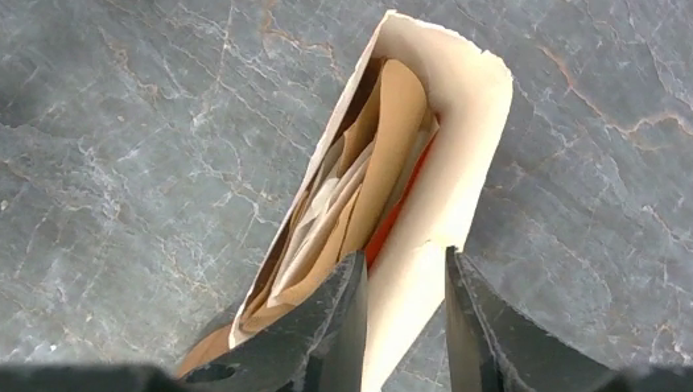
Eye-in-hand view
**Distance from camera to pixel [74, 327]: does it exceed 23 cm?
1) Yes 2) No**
1

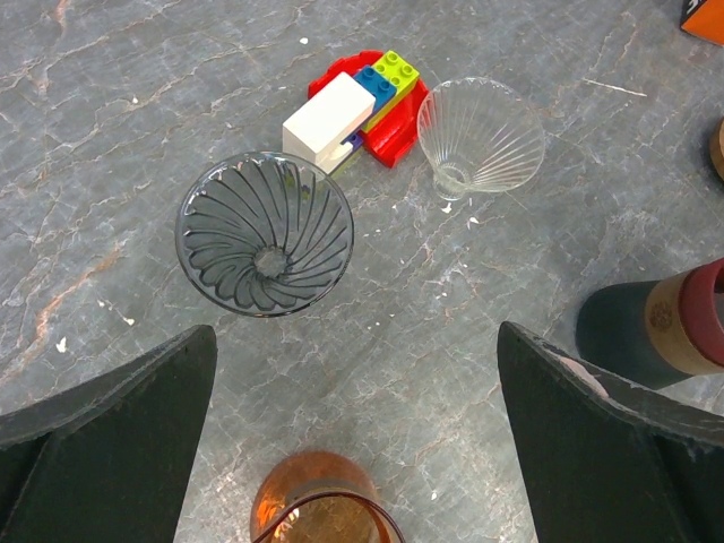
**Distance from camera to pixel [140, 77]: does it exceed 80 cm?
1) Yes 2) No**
2

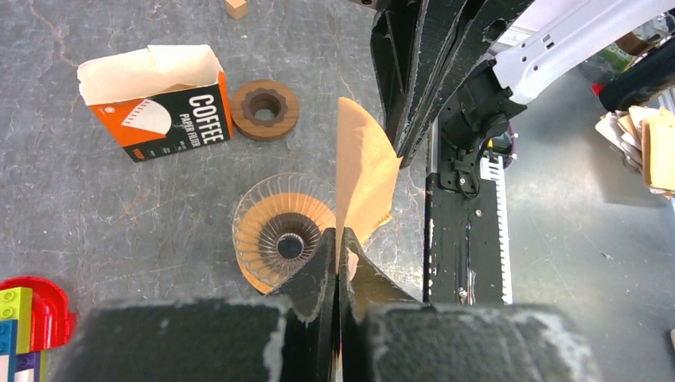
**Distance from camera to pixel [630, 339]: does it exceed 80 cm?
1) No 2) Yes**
1

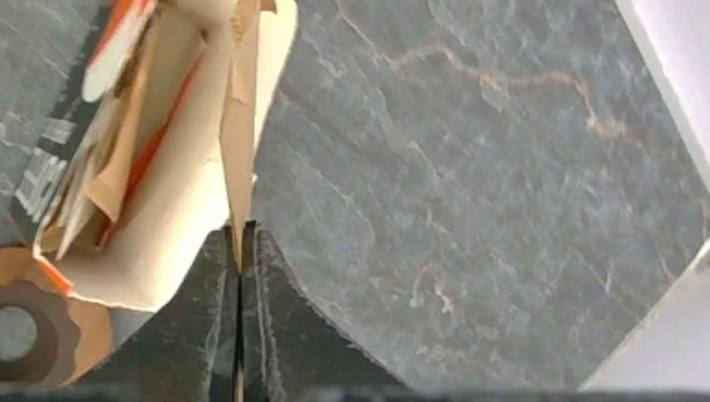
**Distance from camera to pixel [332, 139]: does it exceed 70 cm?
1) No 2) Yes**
1

